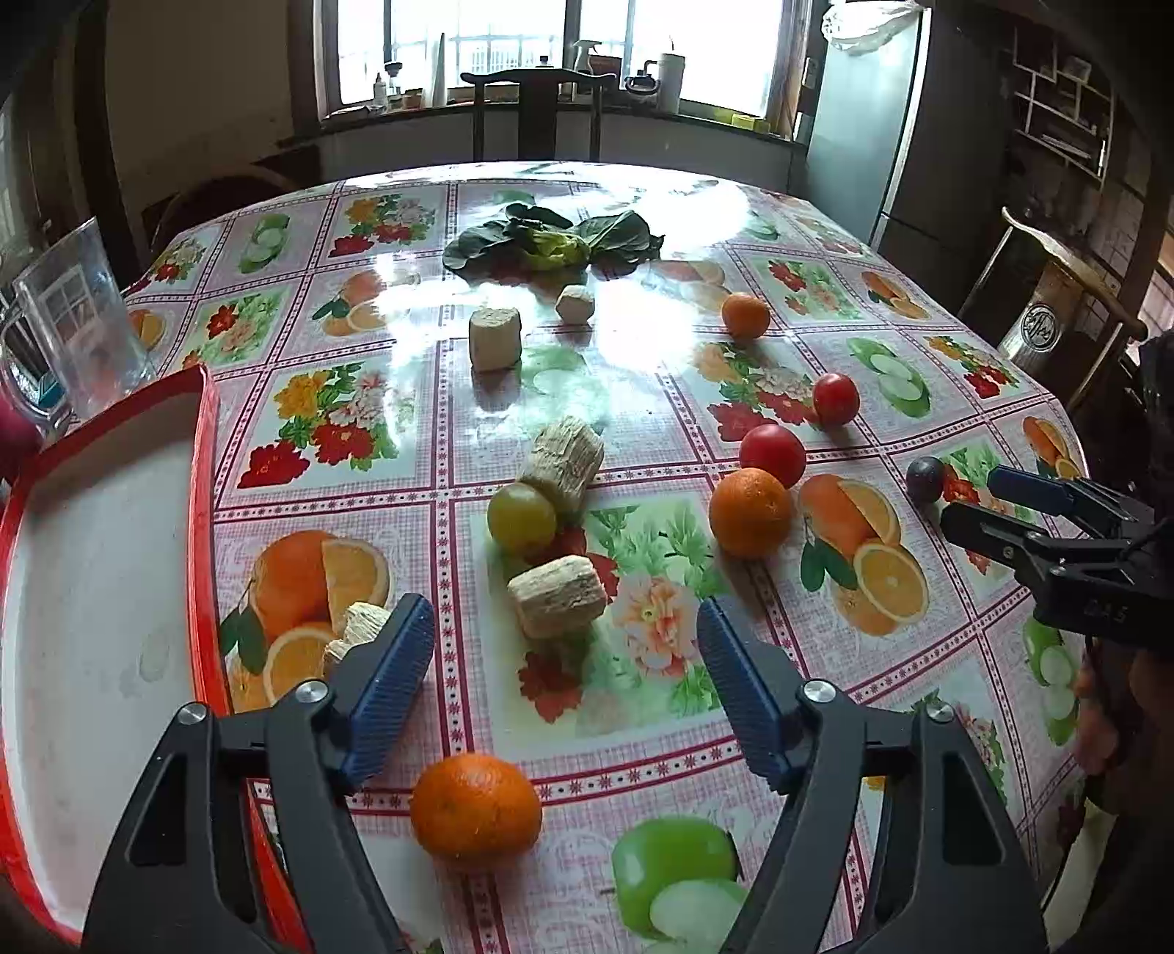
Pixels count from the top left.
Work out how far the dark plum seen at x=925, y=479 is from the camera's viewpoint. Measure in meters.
~0.194 m
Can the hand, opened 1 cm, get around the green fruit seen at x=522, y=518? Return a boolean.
false
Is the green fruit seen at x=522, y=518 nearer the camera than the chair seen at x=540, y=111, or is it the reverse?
the green fruit
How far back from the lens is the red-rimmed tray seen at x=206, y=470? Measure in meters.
~0.169 m
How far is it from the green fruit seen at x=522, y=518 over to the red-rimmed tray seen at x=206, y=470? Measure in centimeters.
~16.0 cm
